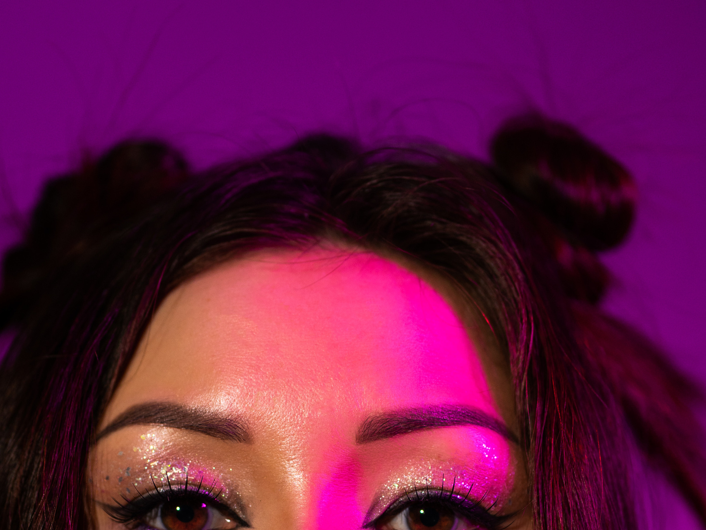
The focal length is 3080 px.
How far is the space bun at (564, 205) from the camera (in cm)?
86.6
